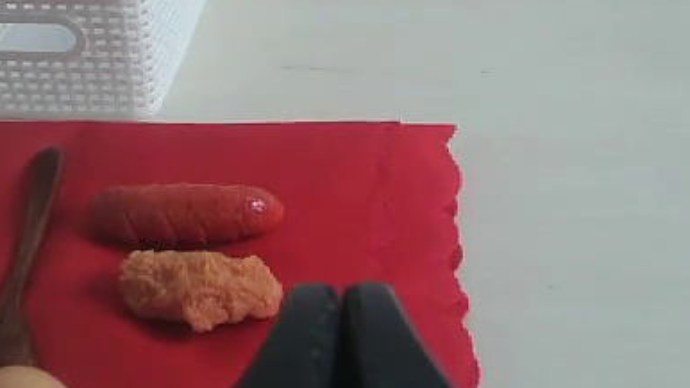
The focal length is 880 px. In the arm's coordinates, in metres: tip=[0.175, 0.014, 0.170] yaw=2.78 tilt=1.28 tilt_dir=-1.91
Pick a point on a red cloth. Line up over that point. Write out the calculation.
Red cloth: pixel (367, 190)
Going straight down, the gripper lands: below the image
Offset right in the image ~ 0.009 m
Offset up in the image ~ 0.259 m
Image right, in the arm's axes = (cos(yaw), sin(yaw)) = (cos(2.78), sin(2.78)) = (-0.935, 0.354)
Image up, in the arm's axes = (-sin(yaw), cos(yaw)) = (-0.354, -0.935)
Move = offset right * image right + offset up * image up = 0.009 * (-0.935, 0.354) + 0.259 * (-0.354, -0.935) = (-0.100, -0.239) m
Target = tip + move = (0.175, 0.014) + (-0.100, -0.239) = (0.075, -0.225) m
Distance to move = sqrt((-0.100)**2 + (-0.239)**2) = 0.259 m
Lined up before moving (within 0.02 m)? 0.259 >= 0.02, so no
